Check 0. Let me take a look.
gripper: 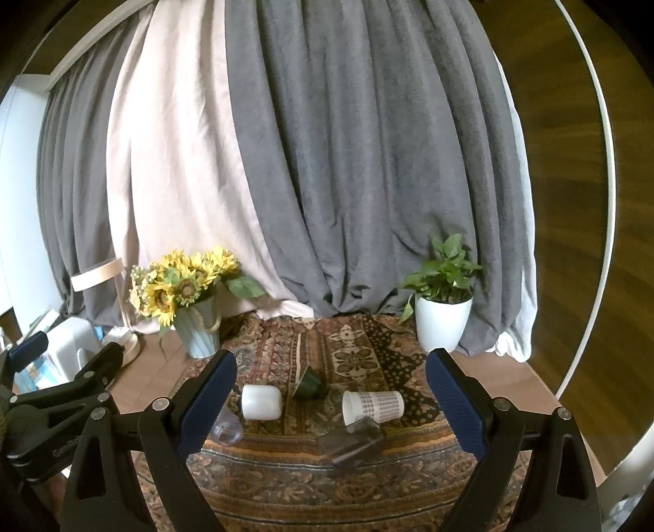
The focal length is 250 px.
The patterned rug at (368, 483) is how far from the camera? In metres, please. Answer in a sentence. The patterned rug at (368, 483) appears at a camera distance of 0.274 meters.
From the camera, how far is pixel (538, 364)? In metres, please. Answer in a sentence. In this image, the depth of pixel (538, 364) is roughly 0.419 meters.
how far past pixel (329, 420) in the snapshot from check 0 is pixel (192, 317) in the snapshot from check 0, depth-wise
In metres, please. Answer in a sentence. Along the viewing axis, pixel (192, 317) in the snapshot from check 0 lies beyond pixel (329, 420) in the snapshot from check 0 by 0.118 meters.
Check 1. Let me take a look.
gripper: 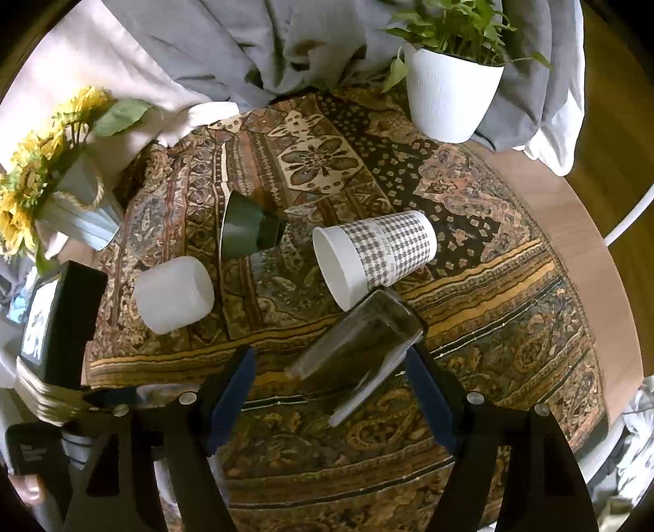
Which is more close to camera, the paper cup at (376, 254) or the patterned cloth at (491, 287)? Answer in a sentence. The nearer to the camera, of the paper cup at (376, 254) and the patterned cloth at (491, 287), is the paper cup.
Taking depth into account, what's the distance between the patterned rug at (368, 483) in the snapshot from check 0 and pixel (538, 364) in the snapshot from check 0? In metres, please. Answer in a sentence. Measured point to point, the patterned rug at (368, 483) in the snapshot from check 0 and pixel (538, 364) in the snapshot from check 0 are 0.472 meters apart.
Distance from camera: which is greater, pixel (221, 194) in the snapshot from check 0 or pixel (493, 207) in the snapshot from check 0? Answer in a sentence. Of pixel (221, 194) in the snapshot from check 0 and pixel (493, 207) in the snapshot from check 0, the more distant from the viewpoint is pixel (221, 194) in the snapshot from check 0.
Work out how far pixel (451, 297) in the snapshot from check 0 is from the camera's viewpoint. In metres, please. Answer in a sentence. The scene depth at pixel (451, 297) in the snapshot from check 0 is 0.518 meters.
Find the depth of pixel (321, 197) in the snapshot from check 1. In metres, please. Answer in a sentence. Pixel (321, 197) in the snapshot from check 1 sits 0.285 meters from the camera.
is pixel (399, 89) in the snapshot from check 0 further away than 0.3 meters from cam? yep
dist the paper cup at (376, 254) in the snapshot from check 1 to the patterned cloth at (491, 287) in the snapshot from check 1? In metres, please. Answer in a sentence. The estimated distance from the patterned cloth at (491, 287) in the snapshot from check 1 to the paper cup at (376, 254) in the snapshot from check 1 is 0.138 meters.
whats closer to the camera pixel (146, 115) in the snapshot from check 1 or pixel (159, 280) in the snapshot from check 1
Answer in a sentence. Weighing pixel (146, 115) in the snapshot from check 1 against pixel (159, 280) in the snapshot from check 1 for camera distance, the nearer is pixel (159, 280) in the snapshot from check 1.
